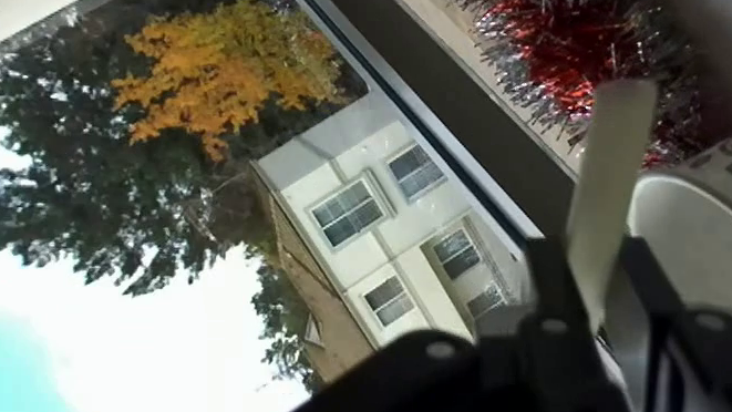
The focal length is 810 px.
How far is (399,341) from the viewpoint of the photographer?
12.3 cm

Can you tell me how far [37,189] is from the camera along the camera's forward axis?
1293 mm

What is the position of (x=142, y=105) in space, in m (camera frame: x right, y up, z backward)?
(-0.355, 0.161, -1.339)

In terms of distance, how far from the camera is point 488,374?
122 millimetres

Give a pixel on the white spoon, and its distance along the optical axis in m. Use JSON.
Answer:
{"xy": [614, 155], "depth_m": 0.148}

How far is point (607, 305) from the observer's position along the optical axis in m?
0.159

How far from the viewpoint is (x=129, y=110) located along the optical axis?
1333 millimetres

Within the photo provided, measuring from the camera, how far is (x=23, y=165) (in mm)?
1288

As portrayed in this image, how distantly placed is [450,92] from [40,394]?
93.6 centimetres

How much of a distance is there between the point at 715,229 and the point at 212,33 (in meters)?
1.225

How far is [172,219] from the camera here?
4.455 feet

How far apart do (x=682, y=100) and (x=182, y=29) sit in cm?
110.8

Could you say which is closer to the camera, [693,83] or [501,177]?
[693,83]

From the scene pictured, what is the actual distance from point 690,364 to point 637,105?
5.0 centimetres

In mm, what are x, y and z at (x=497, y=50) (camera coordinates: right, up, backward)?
(71, 84, -431)

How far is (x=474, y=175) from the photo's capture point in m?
0.645

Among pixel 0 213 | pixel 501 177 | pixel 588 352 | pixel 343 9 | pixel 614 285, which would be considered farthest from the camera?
pixel 0 213

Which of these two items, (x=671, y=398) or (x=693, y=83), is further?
(x=693, y=83)
